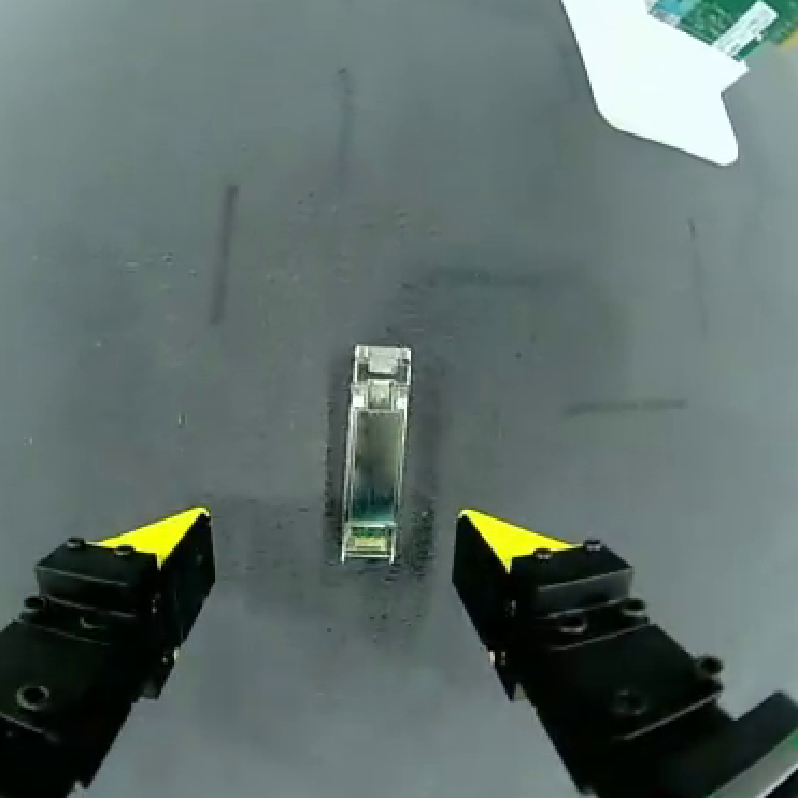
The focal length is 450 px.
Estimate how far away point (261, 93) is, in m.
0.129
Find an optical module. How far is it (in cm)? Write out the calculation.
Location: (379, 454)
Endpoints: (346, 451), (404, 456)
Size in pixels = √((404 − 346)² + (456 − 451)²) = 58 px
Physical size ≈ 1.5 cm
Depth = focal length × physical size ÷ size in pixels = 450 × 1.5 ÷ 58 = 11.6 cm
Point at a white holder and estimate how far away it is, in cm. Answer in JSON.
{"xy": [665, 31], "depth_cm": 13.8}
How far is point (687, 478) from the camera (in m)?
0.123
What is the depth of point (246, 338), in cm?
12.2
